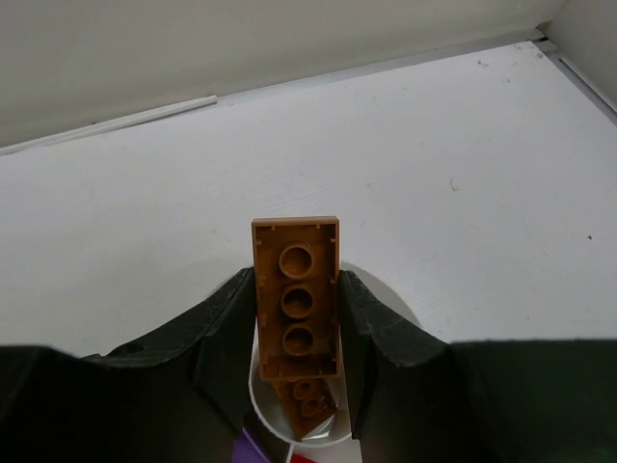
(1) Would a straight-line move of 3 cm from the gripper's fingertips be too short to reach the white dish near column 269, row 406?
Solution: Yes
(2) where is the long brown lego plate near column 296, row 319 relative to the white dish near column 269, row 406 in camera left/right, up/down, forward/back terms? Give it in centimetres. Count right and down and forward as positive.
Solution: 1.4, -4.6, -2.8
